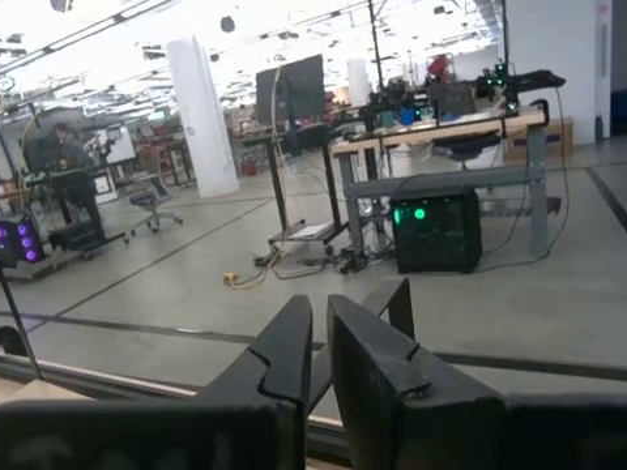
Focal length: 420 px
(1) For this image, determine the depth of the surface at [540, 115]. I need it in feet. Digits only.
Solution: 7.8
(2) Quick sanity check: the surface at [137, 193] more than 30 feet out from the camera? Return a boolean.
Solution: false
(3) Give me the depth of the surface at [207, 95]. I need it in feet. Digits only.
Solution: 15.7
